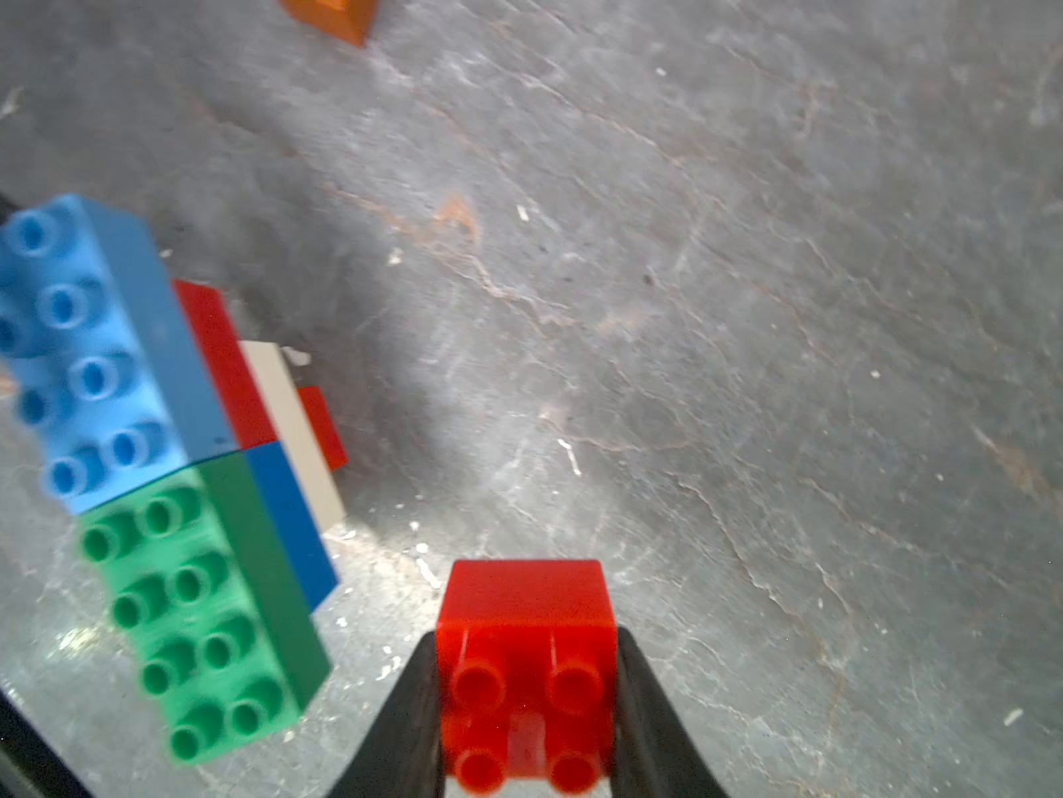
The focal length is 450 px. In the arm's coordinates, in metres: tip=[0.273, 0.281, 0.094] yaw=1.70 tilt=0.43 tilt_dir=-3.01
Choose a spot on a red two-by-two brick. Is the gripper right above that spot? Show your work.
Red two-by-two brick: at (525, 633)
Spot straight below the gripper: (526, 653)
Error right in the image ≈ 0.000 m
Error up in the image ≈ 0.013 m
Image right, in the arm's axes = (cos(yaw), sin(yaw)) = (cos(1.70), sin(1.70)) = (-0.129, 0.992)
Image up, in the arm's axes = (-sin(yaw), cos(yaw)) = (-0.992, -0.129)
Move = error right × image right + error up × image up = 0.000 × (-0.129, 0.992) + 0.013 × (-0.992, -0.129) = (-0.013, -0.002) m
New position = tip + move = (0.273, 0.281) + (-0.013, -0.002) = (0.260, 0.279) m
Distance to move = √((-0.013)² + (-0.002)²) = 0.013 m
Lined up (within 0.02 m)? 0.013 < 0.02, so yes
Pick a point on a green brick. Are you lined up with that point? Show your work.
Green brick: at (184, 546)
Spot straight below the gripper: (526, 653)
Error right in the image ≈ -0.080 m
Error up in the image ≈ 0.018 m
Image right, in the arm's axes = (cos(yaw), sin(yaw)) = (cos(1.70), sin(1.70)) = (-0.129, 0.992)
Image up, in the arm's axes = (-sin(yaw), cos(yaw)) = (-0.992, -0.129)
Move = error right × image right + error up × image up = -0.080 × (-0.129, 0.992) + 0.018 × (-0.992, -0.129) = (-0.008, -0.082) m
New position = tip + move = (0.273, 0.281) + (-0.008, -0.082) = (0.265, 0.199) m
Distance to move = √((-0.008)² + (-0.082)²) = 0.082 m
Lined up (within 0.02 m)? 0.082 ≥ 0.02, so no
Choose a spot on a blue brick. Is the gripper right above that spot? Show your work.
Blue brick: at (64, 278)
Spot straight below the gripper: (526, 653)
Error right in the image ≈ -0.106 m
Error up in the image ≈ 0.075 m
Image right, in the arm's axes = (cos(yaw), sin(yaw)) = (cos(1.70), sin(1.70)) = (-0.129, 0.992)
Image up, in the arm's axes = (-sin(yaw), cos(yaw)) = (-0.992, -0.129)
Move = error right × image right + error up × image up = -0.106 × (-0.129, 0.992) + 0.075 × (-0.992, -0.129) = (-0.061, -0.115) m
New position = tip + move = (0.273, 0.281) + (-0.061, -0.115) = (0.212, 0.166) m
Distance to move = √((-0.061)² + (-0.115)²) = 0.130 m
Lined up (within 0.02 m)? 0.130 ≥ 0.02, so no
